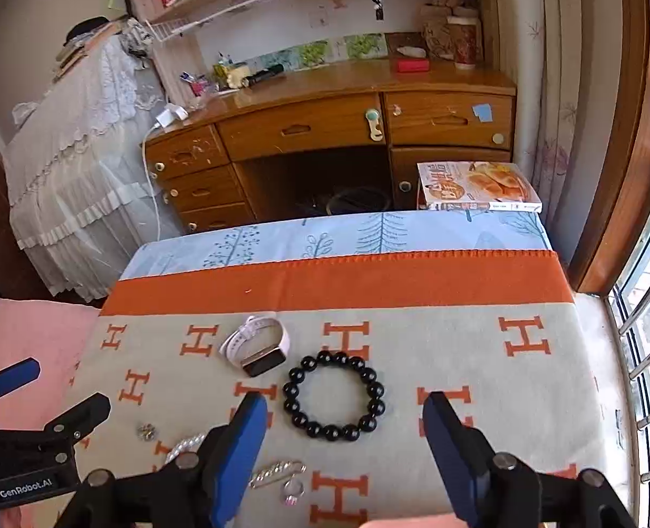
Using depth, how far is the book at (480, 193) from the silver pin at (276, 472), in m? Around 0.597 meters.
quick q: the silver pin at (276, 472) under 0.3 meters from the cam? Yep.
Taking the book at (480, 193) as the closer one, how much farther is the spot at pixel (138, 170), in m? Around 0.512 meters.
Distance of the wooden desk at (333, 128) relative to the spot at pixel (376, 456), in m? Around 0.812 meters.
